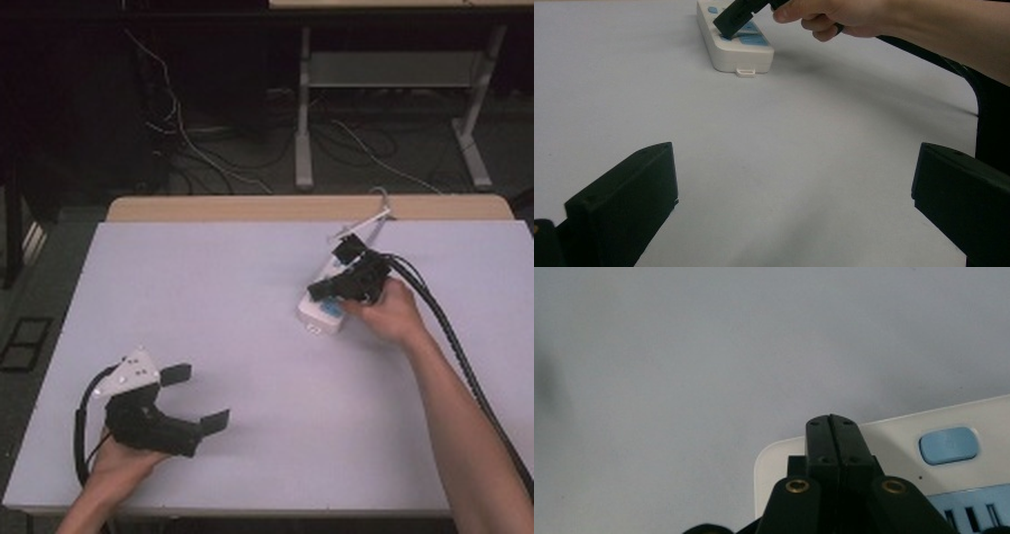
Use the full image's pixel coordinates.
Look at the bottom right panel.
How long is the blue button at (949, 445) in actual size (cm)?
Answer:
1.9 centimeters
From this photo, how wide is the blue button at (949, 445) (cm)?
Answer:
1.2 centimeters
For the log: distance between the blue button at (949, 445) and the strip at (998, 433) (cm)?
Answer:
1.7 centimeters
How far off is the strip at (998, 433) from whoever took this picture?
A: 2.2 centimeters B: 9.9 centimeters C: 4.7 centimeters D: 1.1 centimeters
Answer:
B
